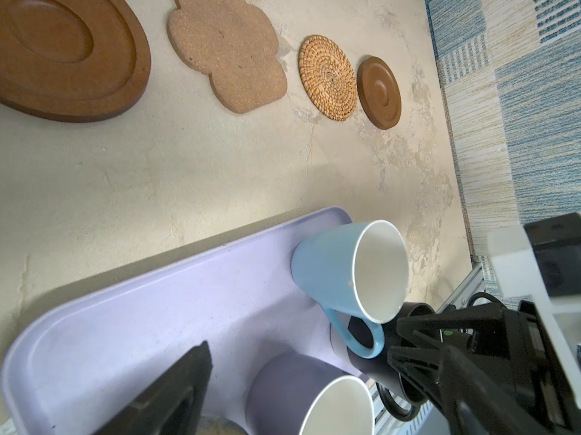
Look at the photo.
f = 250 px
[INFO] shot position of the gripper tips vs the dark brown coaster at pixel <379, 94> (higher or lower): lower
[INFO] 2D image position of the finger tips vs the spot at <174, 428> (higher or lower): higher
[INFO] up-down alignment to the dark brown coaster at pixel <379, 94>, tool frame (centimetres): up by 7.1
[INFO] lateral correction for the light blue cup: right
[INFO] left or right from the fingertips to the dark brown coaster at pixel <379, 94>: right
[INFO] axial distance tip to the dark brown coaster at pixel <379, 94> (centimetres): 39.7
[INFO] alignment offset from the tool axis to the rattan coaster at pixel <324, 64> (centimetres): right by 0.6; up by 10.8
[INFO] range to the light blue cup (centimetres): 19.8
